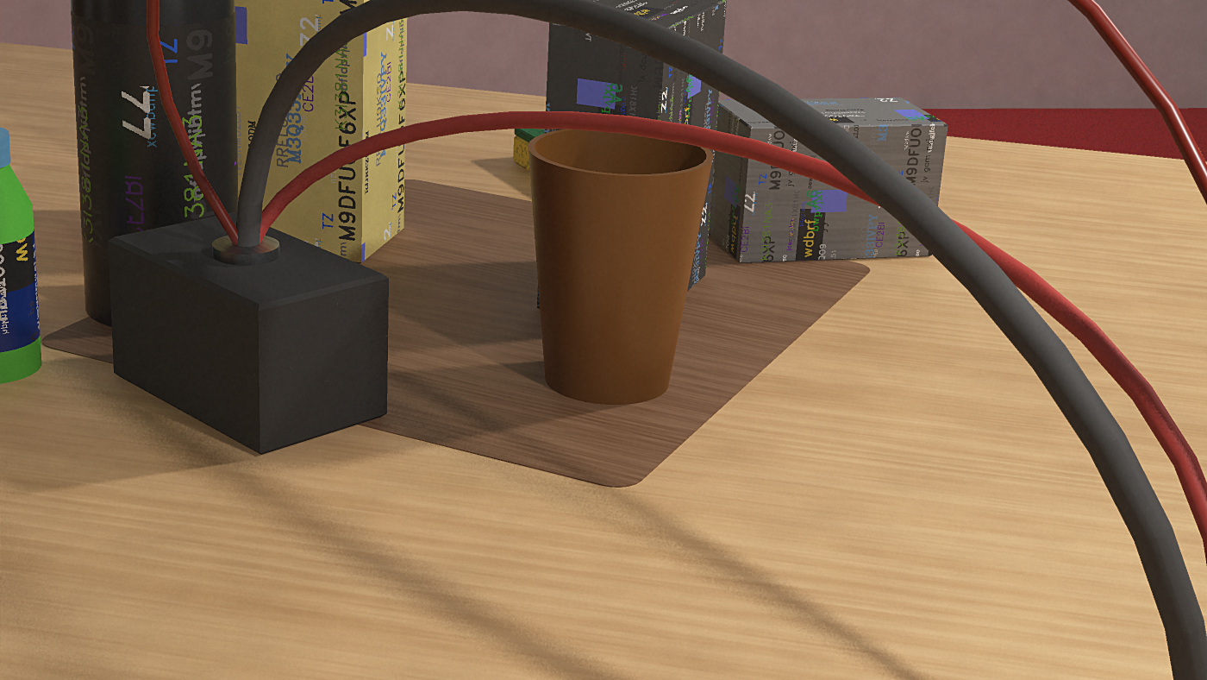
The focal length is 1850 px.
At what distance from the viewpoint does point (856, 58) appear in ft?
14.231

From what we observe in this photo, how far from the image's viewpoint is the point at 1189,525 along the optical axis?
2.493 ft

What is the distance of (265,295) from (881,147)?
0.420 meters

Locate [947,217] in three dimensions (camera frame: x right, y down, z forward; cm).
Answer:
(9.5, -3.4, 51.1)

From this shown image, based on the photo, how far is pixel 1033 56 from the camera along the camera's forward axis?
14.560ft

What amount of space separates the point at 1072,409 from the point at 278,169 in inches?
23.85

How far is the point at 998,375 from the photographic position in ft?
2.975

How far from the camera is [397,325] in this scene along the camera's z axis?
0.925 meters

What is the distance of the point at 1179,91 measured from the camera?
456.1cm

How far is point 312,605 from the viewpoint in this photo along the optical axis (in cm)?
66.0

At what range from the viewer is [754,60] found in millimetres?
4283

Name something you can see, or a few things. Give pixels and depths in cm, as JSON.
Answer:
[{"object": "cup", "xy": [613, 258], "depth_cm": 81.1}]

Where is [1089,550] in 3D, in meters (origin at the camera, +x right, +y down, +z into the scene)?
(0.193, 0.084, 0.733)

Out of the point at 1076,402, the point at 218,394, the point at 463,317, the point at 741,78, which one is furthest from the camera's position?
the point at 463,317

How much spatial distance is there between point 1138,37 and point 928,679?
411.5 cm

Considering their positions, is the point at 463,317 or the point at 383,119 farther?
the point at 383,119

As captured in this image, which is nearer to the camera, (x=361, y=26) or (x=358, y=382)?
(x=361, y=26)

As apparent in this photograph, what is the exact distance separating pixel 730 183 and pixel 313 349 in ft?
1.157
